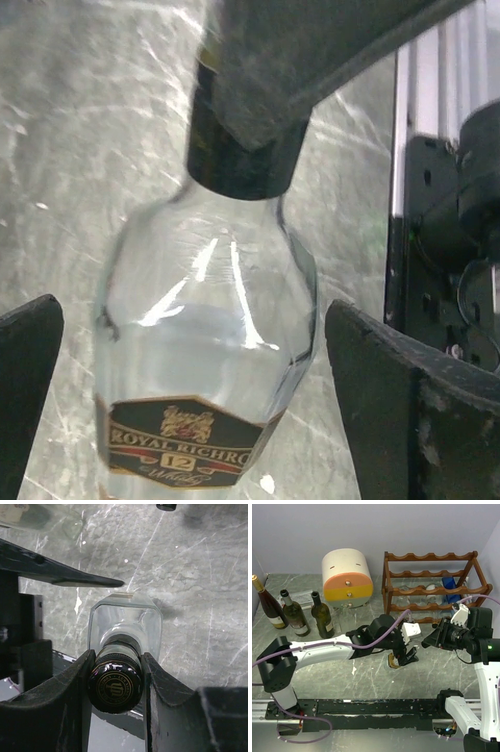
Quick one: lateral offset from the jaws to the wine bottle at (207,323)? Reply in plain English.

Close to 0.6 centimeters right.

